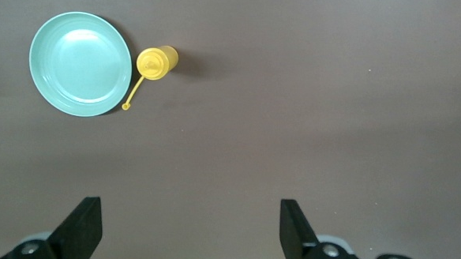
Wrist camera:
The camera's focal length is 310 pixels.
the yellow squeeze bottle vertical displacement from end effector boresight, wrist camera: 7 cm up.
the yellow squeeze bottle left/right of gripper: Left.
forward end effector travel left to the yellow squeeze bottle: 29 cm.
